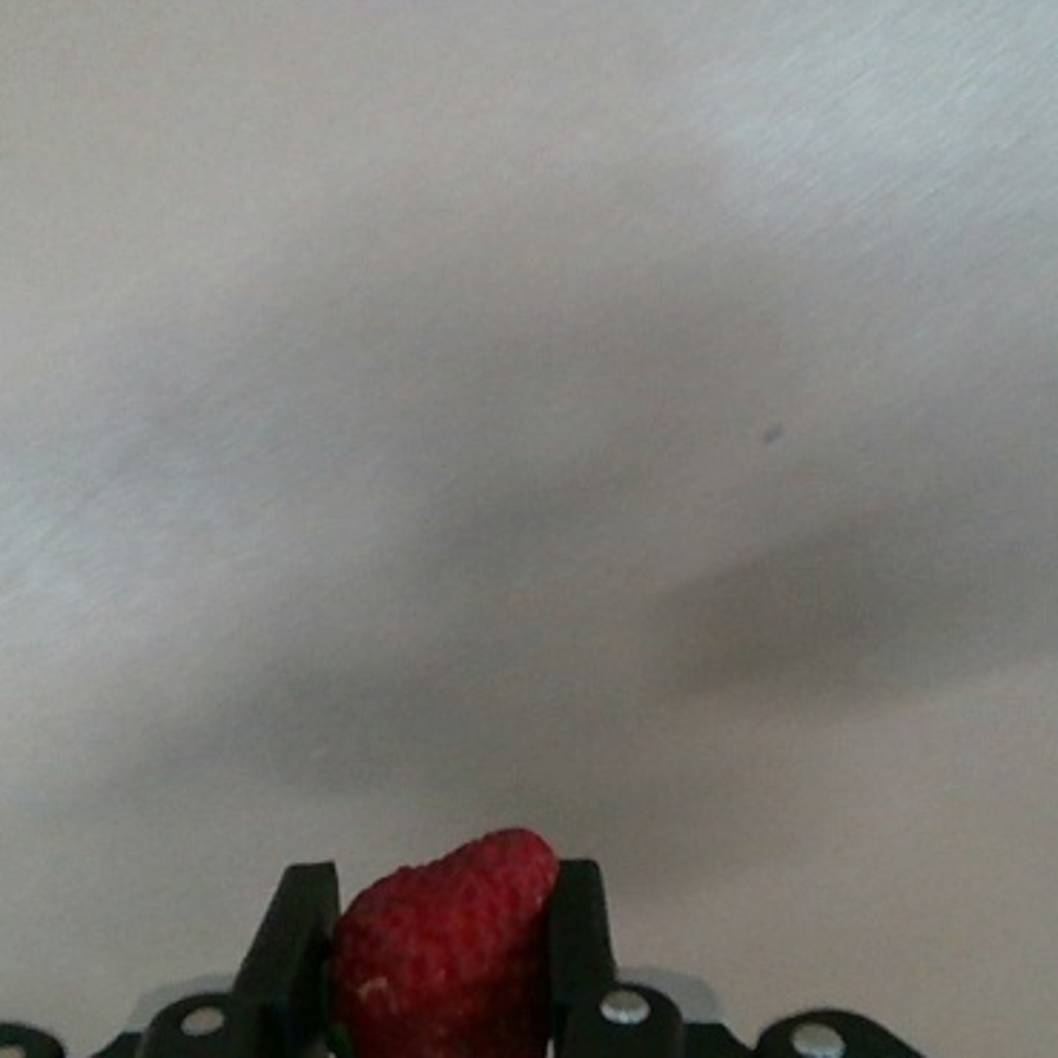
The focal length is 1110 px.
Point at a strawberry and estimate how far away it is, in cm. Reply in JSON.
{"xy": [440, 996], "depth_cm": 12.8}
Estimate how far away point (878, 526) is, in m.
0.202
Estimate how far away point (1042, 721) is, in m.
0.206
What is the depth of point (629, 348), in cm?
20.3
